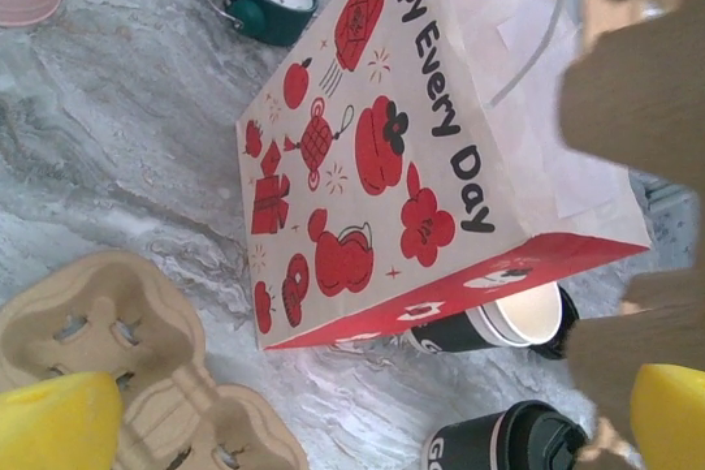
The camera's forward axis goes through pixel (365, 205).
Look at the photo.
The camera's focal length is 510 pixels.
From the gripper camera's point of view, where exactly is the brown cup carrier? Please answer with x, y, z in millimeters using the axes x forward, y left, z up. -> 342, 107, -166
